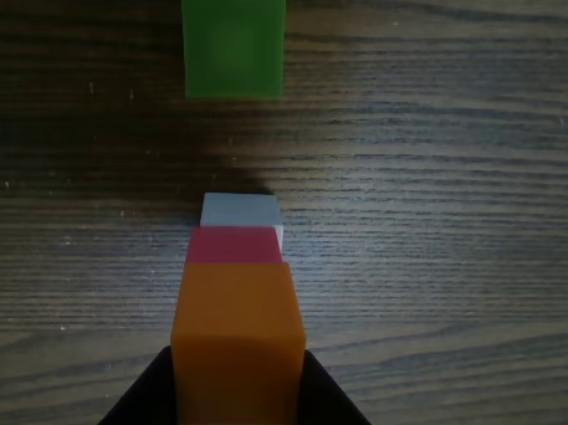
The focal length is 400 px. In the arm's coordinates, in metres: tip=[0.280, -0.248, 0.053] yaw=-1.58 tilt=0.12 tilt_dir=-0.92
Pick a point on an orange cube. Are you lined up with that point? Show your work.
Orange cube: at (238, 328)
Where the gripper would land: (232, 373)
Error right in the picture ≈ 0.002 m
Error up in the picture ≈ 0.020 m
Picture right, in the arm's axes = (cos(yaw), sin(yaw)) = (cos(-1.58), sin(-1.58)) = (-0.009, -1.000)
Picture up, in the arm's axes = (-sin(yaw), cos(yaw)) = (1.000, -0.009)
Move = error right × picture right + error up × picture up = 0.002 × (-0.009, -1.000) + 0.020 × (1.000, -0.009) = (0.020, -0.002) m
Target = tip + move = (0.280, -0.248) + (0.020, -0.002) = (0.300, -0.250) m
Length of the move = √(0.020² + (-0.002)²) = 0.02010 m
Lined up (within 0.02 m)? 0.02010 ≥ 0.02, so no
